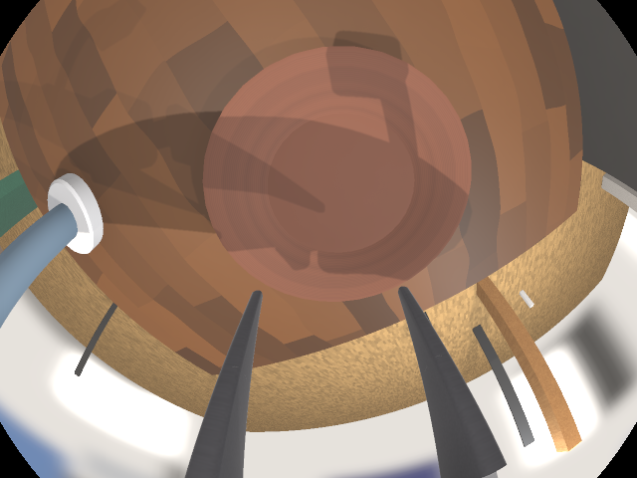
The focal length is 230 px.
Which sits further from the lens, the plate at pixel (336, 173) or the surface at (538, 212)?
The surface at (538, 212)
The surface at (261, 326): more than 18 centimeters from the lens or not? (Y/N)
Y
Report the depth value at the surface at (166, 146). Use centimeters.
About 13.4 centimeters
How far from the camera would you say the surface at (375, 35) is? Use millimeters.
About 103 millimeters
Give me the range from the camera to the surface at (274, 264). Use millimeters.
About 177 millimeters
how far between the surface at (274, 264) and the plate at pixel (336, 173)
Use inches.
About 3.3 inches
